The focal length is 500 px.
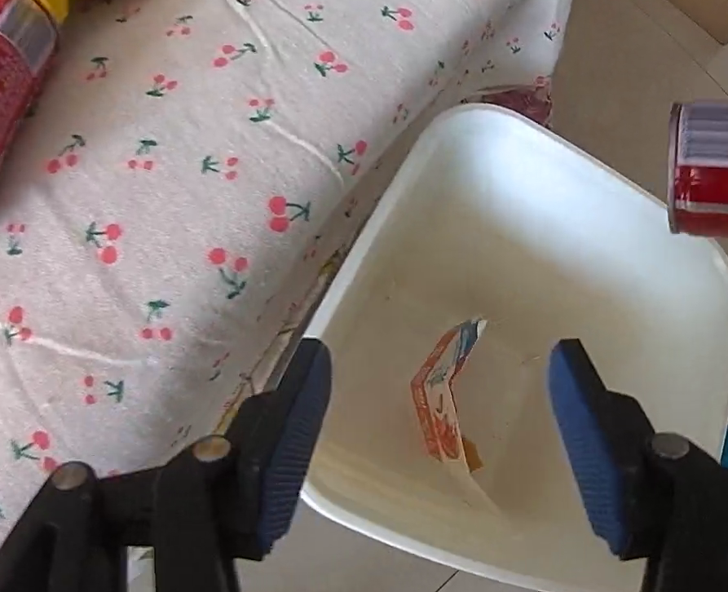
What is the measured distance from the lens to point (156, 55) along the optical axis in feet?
0.579

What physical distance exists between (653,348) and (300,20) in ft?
1.003

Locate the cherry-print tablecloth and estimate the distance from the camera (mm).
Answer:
(199, 168), 166 mm

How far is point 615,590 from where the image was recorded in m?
0.184

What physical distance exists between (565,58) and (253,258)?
0.679m

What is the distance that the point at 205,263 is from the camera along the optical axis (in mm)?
156

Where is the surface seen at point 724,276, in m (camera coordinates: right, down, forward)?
(0.218, -0.005, 0.250)

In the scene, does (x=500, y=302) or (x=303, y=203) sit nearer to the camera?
(x=303, y=203)

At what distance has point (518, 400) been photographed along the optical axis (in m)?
0.443

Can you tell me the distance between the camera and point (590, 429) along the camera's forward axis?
0.271ft

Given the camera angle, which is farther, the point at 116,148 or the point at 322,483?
the point at 322,483

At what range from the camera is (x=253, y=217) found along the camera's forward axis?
0.163 m

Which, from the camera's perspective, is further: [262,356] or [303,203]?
[262,356]

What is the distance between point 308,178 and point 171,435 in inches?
4.08

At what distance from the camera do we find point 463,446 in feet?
1.365

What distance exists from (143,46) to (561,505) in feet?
1.263

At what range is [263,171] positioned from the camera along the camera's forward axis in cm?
16.8

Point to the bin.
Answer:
(623, 217)

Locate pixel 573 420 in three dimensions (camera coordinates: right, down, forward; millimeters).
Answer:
(41, 26, 92)

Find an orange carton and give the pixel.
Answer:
(444, 405)
